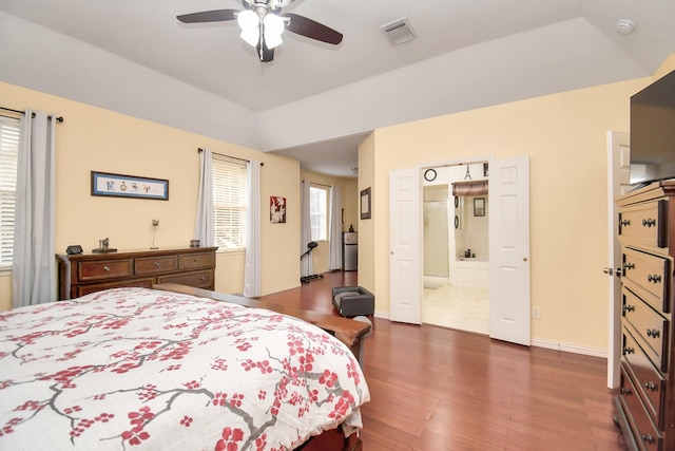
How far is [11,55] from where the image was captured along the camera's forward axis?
2.48 m

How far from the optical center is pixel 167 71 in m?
3.35

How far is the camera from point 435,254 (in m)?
6.35

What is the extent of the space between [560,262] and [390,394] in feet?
7.15

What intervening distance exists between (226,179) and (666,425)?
4780 mm

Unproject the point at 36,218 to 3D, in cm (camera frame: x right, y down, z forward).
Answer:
(-283, -7, 258)

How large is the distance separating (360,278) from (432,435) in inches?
110

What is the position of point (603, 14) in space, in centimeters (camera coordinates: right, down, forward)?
(208, -164, 214)

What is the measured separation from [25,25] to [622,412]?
5310mm

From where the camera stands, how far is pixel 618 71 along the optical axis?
8.16 ft

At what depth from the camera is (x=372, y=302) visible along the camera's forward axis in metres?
3.54

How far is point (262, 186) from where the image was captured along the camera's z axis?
4.91m

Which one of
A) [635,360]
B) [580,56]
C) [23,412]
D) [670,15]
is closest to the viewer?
[23,412]

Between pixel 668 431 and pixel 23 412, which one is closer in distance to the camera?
pixel 23 412

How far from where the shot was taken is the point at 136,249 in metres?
3.33

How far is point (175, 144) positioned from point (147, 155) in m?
0.41

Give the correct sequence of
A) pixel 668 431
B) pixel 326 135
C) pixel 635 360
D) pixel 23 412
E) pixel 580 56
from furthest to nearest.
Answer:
pixel 326 135 > pixel 580 56 > pixel 635 360 > pixel 668 431 > pixel 23 412

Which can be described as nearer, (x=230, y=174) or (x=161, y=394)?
(x=161, y=394)

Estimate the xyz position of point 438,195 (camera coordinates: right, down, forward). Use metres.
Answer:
(2.37, -0.70, 6.48)

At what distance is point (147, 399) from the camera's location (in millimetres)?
678

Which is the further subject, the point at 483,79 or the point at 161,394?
the point at 483,79

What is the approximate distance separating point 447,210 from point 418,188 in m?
2.96

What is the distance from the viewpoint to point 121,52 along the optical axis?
2.97m
